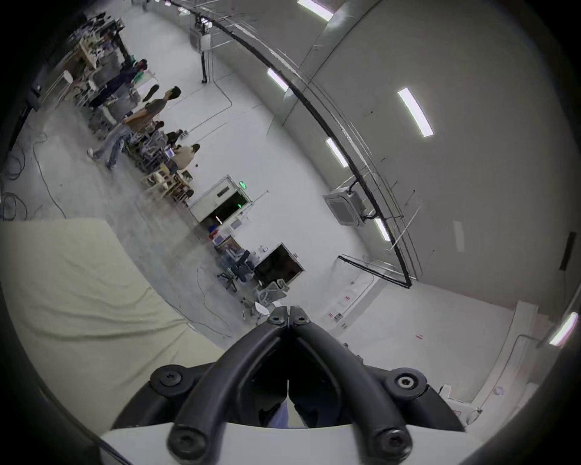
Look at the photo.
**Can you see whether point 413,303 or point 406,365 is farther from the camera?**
point 413,303

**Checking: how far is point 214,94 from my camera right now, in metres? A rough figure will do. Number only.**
5.5

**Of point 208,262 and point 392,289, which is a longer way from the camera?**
point 392,289

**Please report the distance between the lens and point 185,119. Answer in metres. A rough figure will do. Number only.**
5.3

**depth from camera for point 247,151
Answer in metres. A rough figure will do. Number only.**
6.3

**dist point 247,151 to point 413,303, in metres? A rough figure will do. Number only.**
9.4

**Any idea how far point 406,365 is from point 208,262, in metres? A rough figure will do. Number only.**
7.2

